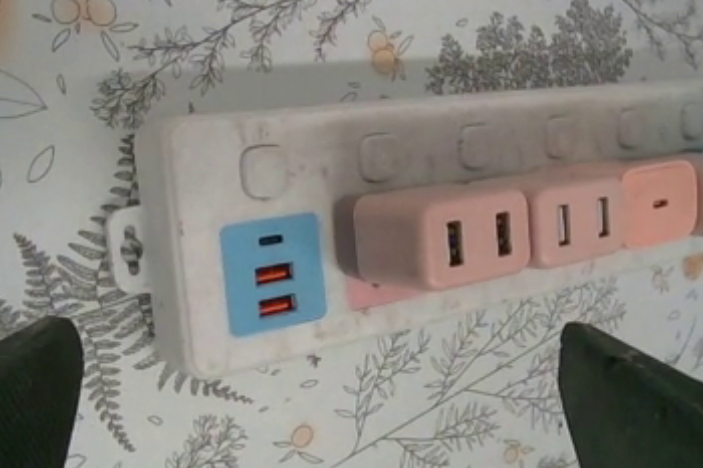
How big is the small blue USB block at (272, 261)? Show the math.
True span ≈ 3.3 cm
Opposite edges: (267, 220), (281, 327)
Apparent span = sqrt((281 - 267)^2 + (327 - 220)^2) = 108 px
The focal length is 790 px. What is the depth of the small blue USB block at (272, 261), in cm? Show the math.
Depth = focal length * true span / apparent span = 790 * 3.3 / 108 = 24.1 cm
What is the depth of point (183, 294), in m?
0.225
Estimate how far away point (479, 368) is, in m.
0.327
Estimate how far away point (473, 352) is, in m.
0.324
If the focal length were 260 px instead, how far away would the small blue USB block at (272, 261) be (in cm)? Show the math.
Depth = focal length * true span / apparent span = 260 * 3.3 / 108 = 7.9 cm
